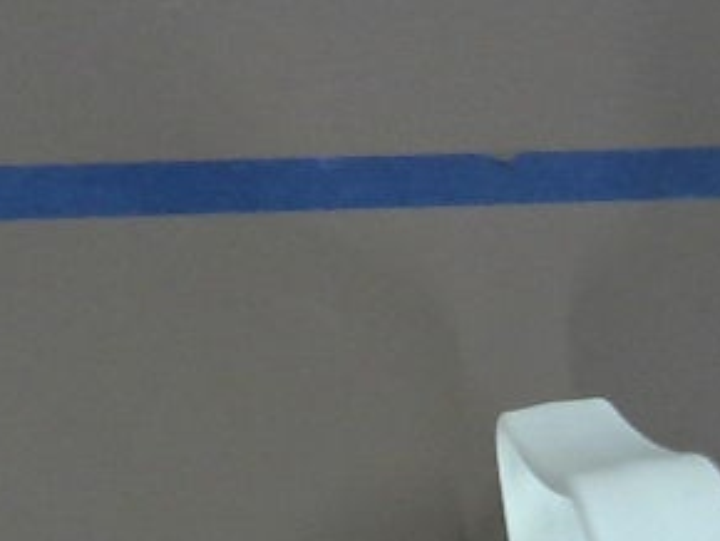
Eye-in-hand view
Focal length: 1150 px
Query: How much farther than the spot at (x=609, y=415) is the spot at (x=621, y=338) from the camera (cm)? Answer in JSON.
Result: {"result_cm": 3.1}
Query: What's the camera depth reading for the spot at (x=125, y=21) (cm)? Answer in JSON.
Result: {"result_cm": 20.8}
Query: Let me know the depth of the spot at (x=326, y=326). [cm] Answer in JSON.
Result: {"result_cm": 22.0}
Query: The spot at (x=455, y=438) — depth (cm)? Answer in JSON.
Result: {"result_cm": 22.6}
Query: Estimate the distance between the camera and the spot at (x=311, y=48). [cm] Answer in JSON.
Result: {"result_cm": 21.3}
